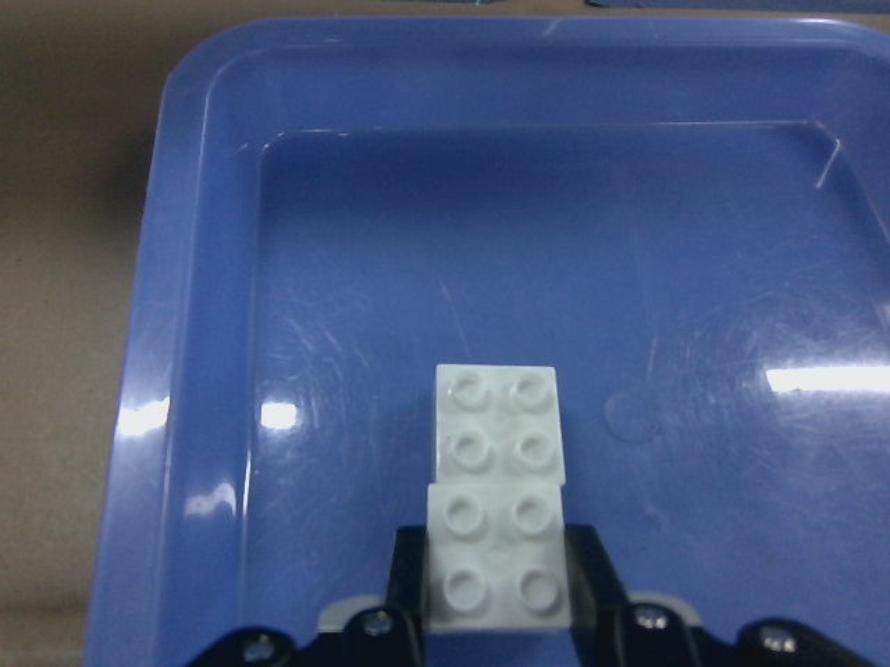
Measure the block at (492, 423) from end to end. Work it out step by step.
True span ≈ 3.2 cm
Endpoints: (435, 423), (559, 425)
Span in the image = sqrt((559 - 435)^2 + (425 - 423)^2) = 124 px
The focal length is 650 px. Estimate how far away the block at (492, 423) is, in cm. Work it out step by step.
Depth = focal length * true span / span in the image = 650 * 3.2 / 124 = 16.8 cm
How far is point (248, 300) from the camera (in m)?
0.20
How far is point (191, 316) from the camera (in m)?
0.17
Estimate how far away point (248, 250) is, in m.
0.21
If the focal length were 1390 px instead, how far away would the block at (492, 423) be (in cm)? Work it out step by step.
Depth = focal length * true span / span in the image = 1390 * 3.2 / 124 = 35.9 cm
